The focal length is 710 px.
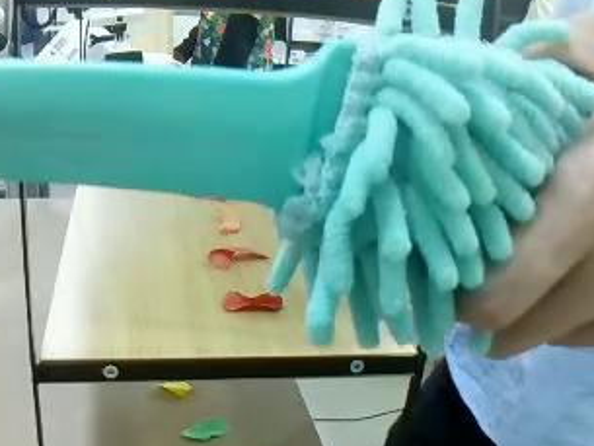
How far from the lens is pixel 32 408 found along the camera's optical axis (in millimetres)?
548

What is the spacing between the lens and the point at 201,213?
55.6 centimetres

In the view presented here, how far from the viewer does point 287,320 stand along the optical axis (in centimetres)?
39.3

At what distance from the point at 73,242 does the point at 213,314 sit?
13.9cm

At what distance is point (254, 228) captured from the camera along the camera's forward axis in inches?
21.05

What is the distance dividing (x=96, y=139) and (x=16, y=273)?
699 mm

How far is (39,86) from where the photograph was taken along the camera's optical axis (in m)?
0.16

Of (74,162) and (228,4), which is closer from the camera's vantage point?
(74,162)

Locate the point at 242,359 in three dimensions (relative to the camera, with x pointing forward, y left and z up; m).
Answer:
(0.348, 0.027, -0.068)

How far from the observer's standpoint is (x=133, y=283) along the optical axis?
0.42 m

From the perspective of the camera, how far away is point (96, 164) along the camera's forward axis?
16.8 centimetres

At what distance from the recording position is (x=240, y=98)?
16.6 cm

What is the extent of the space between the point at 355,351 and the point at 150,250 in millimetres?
175

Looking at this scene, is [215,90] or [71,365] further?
[71,365]

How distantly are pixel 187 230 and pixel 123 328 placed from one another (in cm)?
16.1

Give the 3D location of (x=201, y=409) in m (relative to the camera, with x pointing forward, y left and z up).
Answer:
(0.575, 0.080, -0.157)

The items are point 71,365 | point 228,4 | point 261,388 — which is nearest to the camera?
point 228,4

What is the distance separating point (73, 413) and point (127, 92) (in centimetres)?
45.1

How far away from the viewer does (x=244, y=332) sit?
14.73 inches

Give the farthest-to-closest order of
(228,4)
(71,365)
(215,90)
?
(71,365)
(228,4)
(215,90)

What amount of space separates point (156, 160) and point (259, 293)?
26.1 cm

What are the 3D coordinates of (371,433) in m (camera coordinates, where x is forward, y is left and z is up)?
(2.043, -0.230, -0.625)
